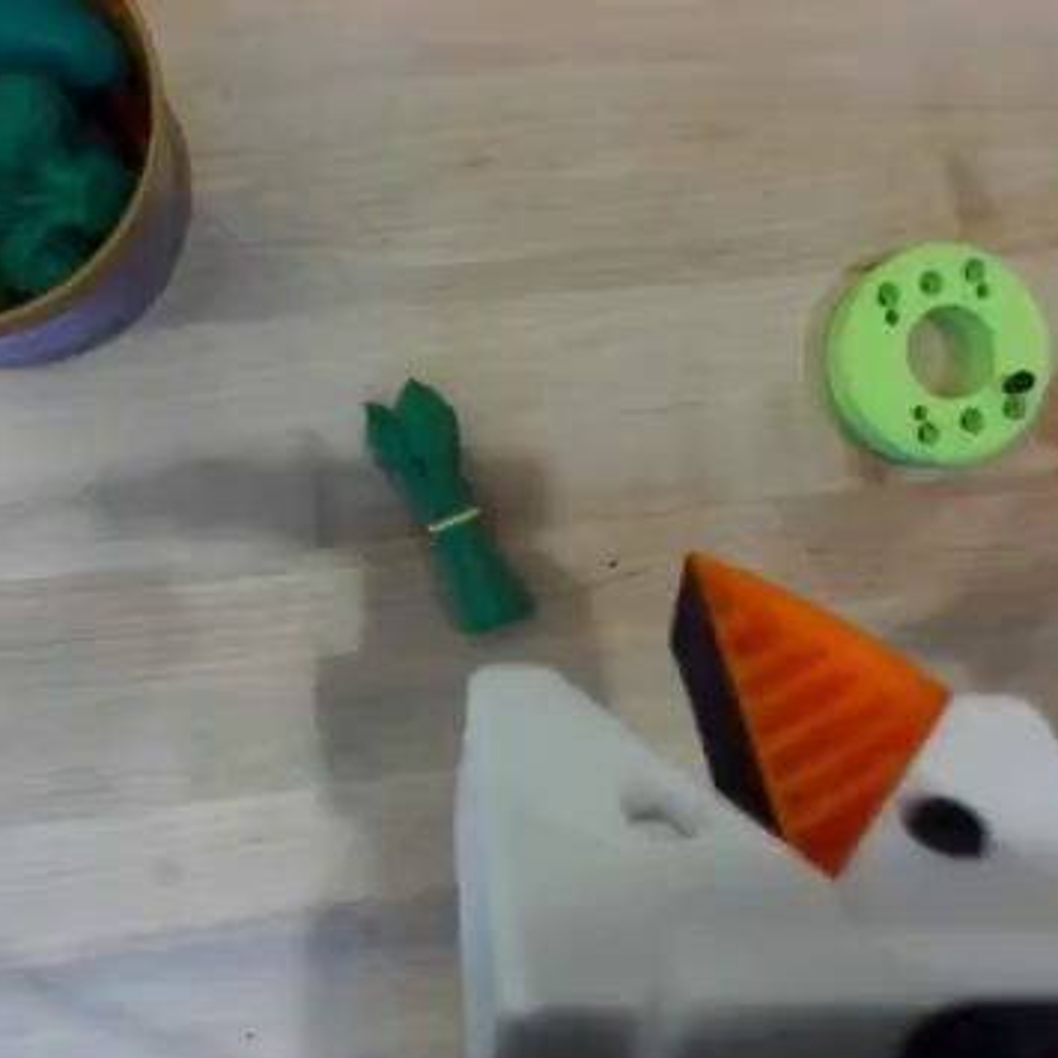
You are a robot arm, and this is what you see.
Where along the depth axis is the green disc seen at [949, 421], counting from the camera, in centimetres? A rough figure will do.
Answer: 43cm
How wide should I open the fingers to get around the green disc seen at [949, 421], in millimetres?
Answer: 90mm
